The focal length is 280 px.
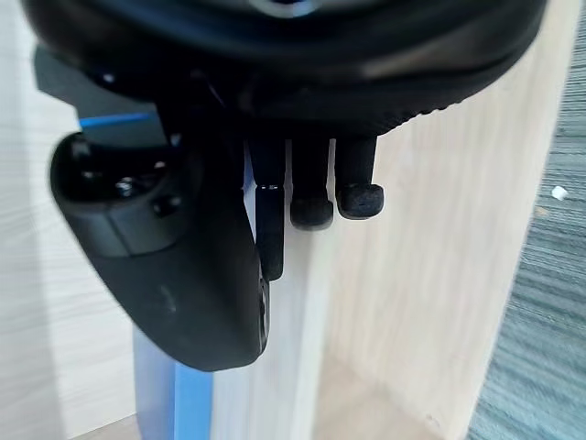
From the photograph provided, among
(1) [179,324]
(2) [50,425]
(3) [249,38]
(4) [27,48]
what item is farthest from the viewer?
(2) [50,425]

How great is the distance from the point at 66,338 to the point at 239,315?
18.12 inches

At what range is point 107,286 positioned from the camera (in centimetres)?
6.1

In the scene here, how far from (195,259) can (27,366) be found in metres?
0.495

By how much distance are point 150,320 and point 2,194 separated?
0.408 meters

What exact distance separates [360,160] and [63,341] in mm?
489

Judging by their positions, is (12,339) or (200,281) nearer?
(200,281)

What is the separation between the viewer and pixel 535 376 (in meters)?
0.429

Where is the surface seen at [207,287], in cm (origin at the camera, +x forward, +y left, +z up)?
(6.5, 2.2, -1.5)

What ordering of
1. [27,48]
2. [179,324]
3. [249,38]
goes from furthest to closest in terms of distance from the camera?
[27,48], [179,324], [249,38]

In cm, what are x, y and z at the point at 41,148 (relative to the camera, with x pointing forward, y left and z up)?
(33.2, 31.3, 8.9)

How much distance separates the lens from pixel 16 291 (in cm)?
34.4

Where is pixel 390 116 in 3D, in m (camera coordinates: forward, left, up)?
(0.065, -0.022, 0.025)

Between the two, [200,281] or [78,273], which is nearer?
[200,281]

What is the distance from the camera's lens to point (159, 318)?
66 millimetres

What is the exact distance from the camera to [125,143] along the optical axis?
0.051 meters

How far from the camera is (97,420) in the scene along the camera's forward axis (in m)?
0.434

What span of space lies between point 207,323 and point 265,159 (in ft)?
0.233

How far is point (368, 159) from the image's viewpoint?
0.113 m

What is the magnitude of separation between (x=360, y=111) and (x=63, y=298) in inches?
18.77

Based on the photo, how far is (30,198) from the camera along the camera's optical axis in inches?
13.22

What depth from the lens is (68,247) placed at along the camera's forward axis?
36.8 cm
